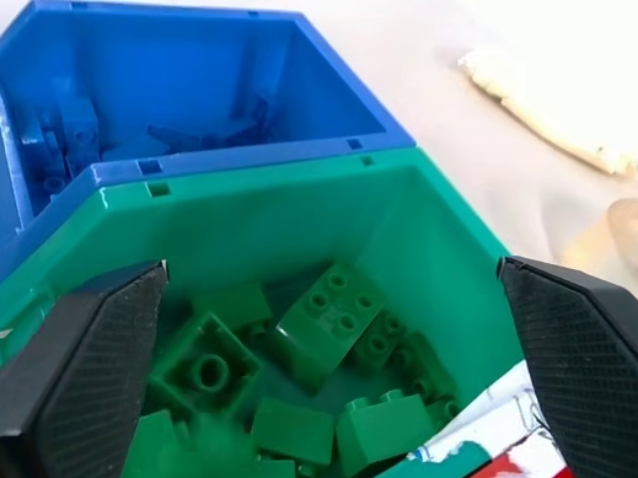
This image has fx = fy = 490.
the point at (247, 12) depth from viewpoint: 26 cm
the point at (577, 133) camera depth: 45 cm
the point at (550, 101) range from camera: 46 cm
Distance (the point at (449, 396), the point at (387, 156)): 11 cm
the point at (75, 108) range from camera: 23 cm
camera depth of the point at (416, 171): 21 cm
